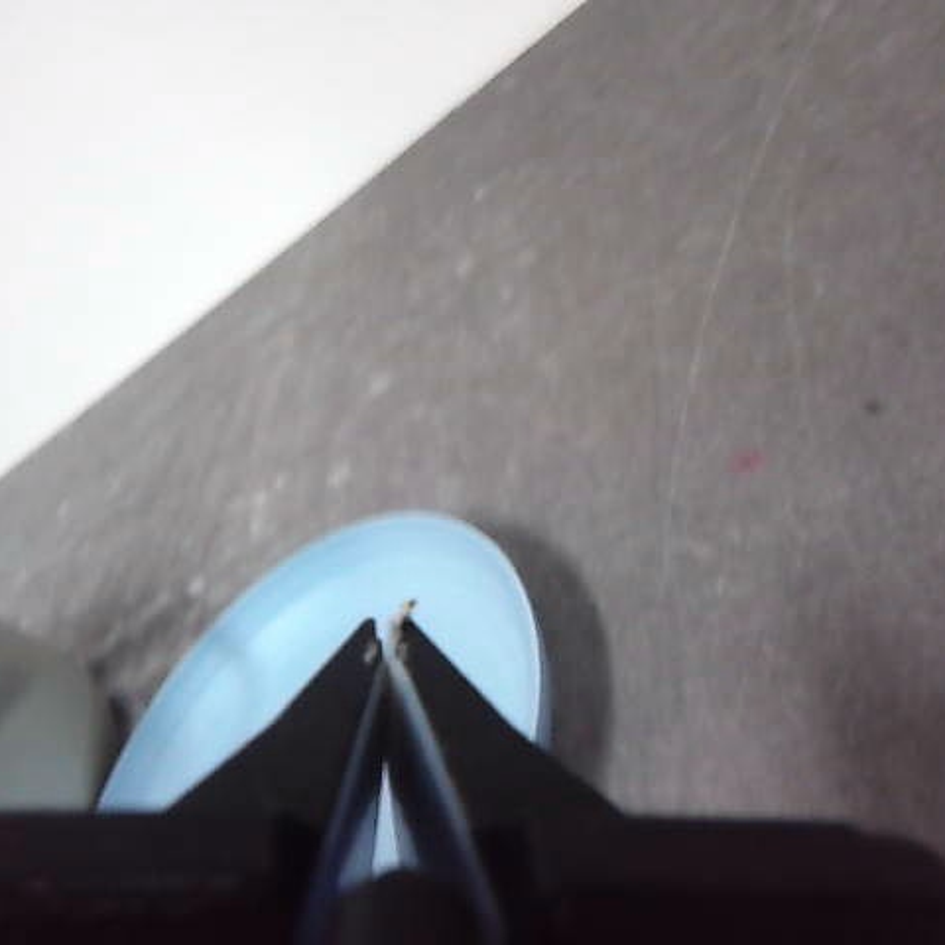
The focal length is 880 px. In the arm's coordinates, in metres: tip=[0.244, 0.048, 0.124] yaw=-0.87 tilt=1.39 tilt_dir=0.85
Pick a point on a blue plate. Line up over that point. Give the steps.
Blue plate: pixel (264, 648)
Where the gripper would land: below the picture
Gap right in the picture ≈ -0.144 m
Gap up in the picture ≈ 0.165 m
Picture right, in the arm's axes = (cos(yaw), sin(yaw)) = (cos(-0.87), sin(-0.87)) = (0.645, -0.764)
Picture up, in the arm's axes = (-sin(yaw), cos(yaw)) = (0.764, 0.645)
Move = gap right * picture right + gap up * picture up = -0.144 * (0.645, -0.764) + 0.165 * (0.764, 0.645) = (0.033, 0.216) m
Target = tip + move = (0.244, 0.048) + (0.033, 0.216) = (0.277, 0.264) m
Length of the move = sqrt(0.033^2 + 0.216^2) = 0.219 m
Already lined up (within 0.02 m)? 0.219 >= 0.02, so no
